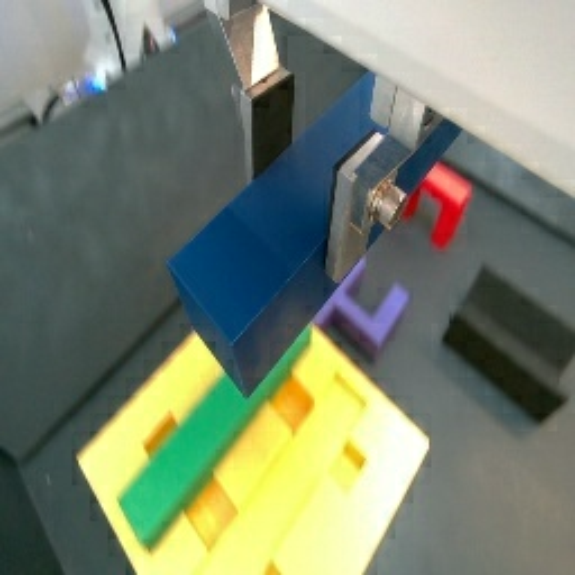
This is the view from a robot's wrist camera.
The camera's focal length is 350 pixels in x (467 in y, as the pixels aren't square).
Find the real distance, not the image one, between point (57, 380) and point (165, 153). I need it in meters. Return JSON. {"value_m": 0.234}
How far off is point (450, 508) from the board at pixel (380, 477)? I need it in meters. Return JSON. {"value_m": 0.095}
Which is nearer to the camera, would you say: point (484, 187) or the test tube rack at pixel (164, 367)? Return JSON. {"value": null}
